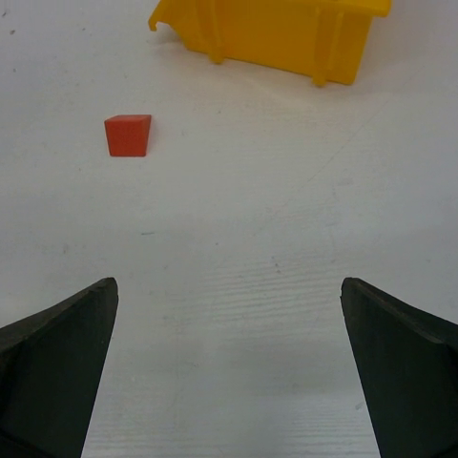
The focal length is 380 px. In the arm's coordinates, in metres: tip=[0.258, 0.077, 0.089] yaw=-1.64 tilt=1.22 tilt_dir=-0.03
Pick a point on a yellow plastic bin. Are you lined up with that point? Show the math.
Yellow plastic bin: pixel (275, 29)
Where the gripper would land if lowered vertically: (249, 315)
Error right in the image ~ 0.023 m
Error up in the image ~ 0.200 m
Image right, in the arm's axes = (cos(yaw), sin(yaw)) = (cos(-1.64), sin(-1.64)) = (-0.069, -0.998)
Image up, in the arm's axes = (-sin(yaw), cos(yaw)) = (0.998, -0.069)
Move = error right * image right + error up * image up = 0.023 * (-0.069, -0.998) + 0.200 * (0.998, -0.069) = (0.198, -0.037) m
Target = tip + move = (0.258, 0.077) + (0.198, -0.037) = (0.456, 0.040) m
Distance to move = sqrt(0.198**2 + (-0.037)**2) = 0.201 m
Lined up (within 0.02 m)? 0.201 >= 0.02, so no
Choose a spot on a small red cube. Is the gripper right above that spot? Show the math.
Small red cube: pixel (129, 134)
Where the gripper would land if lowered vertically: (249, 315)
Error right in the image ~ -0.091 m
Error up in the image ~ 0.137 m
Image right, in the arm's axes = (cos(yaw), sin(yaw)) = (cos(-1.64), sin(-1.64)) = (-0.069, -0.998)
Image up, in the arm's axes = (-sin(yaw), cos(yaw)) = (0.998, -0.069)
Move = error right * image right + error up * image up = -0.091 * (-0.069, -0.998) + 0.137 * (0.998, -0.069) = (0.143, 0.081) m
Target = tip + move = (0.258, 0.077) + (0.143, 0.081) = (0.401, 0.158) m
Distance to move = sqrt(0.143**2 + 0.081**2) = 0.164 m
Lined up (within 0.02 m)? 0.164 >= 0.02, so no
